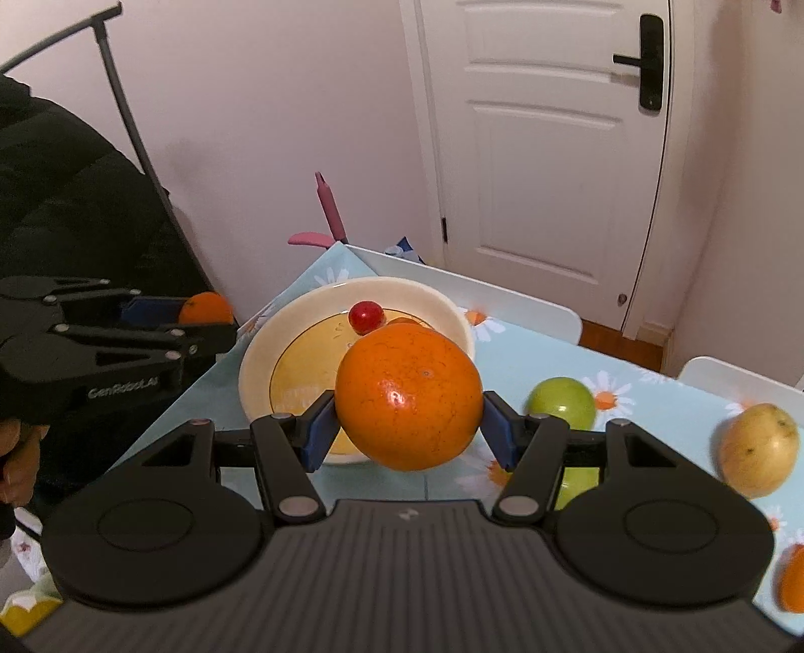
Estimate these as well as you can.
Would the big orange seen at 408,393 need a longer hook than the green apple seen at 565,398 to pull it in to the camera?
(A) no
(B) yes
A
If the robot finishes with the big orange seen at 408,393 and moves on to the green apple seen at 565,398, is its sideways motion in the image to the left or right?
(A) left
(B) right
B
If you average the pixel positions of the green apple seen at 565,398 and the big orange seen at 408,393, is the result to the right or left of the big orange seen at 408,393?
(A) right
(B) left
A
